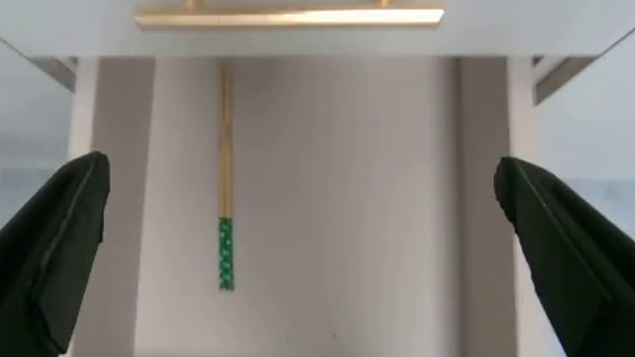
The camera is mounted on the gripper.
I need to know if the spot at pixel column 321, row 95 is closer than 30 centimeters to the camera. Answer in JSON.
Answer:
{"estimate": false}
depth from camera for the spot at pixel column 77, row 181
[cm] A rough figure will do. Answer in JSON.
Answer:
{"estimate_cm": 10}
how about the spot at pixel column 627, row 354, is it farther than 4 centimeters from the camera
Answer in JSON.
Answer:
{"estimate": true}
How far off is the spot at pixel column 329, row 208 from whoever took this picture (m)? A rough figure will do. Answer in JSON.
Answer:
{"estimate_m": 0.51}
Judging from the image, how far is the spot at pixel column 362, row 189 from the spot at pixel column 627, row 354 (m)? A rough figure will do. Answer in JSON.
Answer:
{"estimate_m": 0.43}
